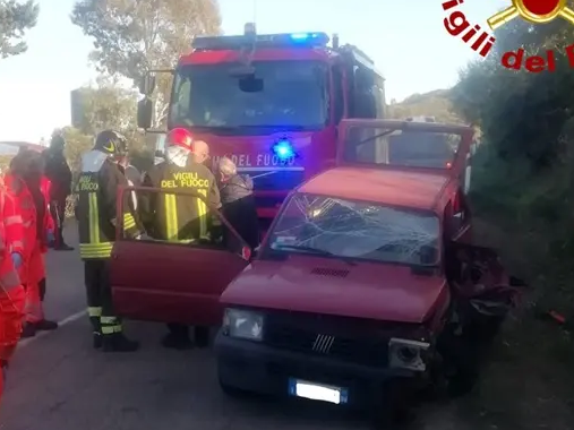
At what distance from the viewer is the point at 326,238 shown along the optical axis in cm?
675

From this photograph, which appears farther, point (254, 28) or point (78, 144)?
point (78, 144)

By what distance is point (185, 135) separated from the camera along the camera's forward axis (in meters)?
7.96

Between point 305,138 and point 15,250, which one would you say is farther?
point 305,138

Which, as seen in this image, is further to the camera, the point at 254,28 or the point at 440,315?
the point at 254,28

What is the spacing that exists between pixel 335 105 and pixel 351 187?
11.6 feet

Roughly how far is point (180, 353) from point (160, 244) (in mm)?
1333

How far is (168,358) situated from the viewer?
7553 mm

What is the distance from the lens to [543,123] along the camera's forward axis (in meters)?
17.9

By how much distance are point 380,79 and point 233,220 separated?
7.84m

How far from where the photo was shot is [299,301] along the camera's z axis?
5.84m

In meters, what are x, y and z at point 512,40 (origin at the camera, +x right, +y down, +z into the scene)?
(4.53, -3.52, 17.45)

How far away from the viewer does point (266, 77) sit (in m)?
10.7

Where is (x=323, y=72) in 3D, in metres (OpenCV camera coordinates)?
(0.44, -1.75, 10.57)

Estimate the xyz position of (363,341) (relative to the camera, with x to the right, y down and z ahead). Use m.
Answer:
(0.51, 0.83, 5.71)

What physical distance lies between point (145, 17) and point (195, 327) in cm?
2825

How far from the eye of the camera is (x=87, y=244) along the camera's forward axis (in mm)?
7495

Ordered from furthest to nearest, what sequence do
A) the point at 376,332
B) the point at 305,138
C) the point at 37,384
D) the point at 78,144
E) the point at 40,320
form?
the point at 78,144 > the point at 305,138 > the point at 40,320 > the point at 37,384 > the point at 376,332

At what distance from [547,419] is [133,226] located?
3588mm

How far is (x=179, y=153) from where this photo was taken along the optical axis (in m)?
7.60

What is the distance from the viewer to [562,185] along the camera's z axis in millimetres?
13787

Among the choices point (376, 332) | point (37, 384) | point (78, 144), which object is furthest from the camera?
point (78, 144)

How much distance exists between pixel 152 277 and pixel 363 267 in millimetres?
1695
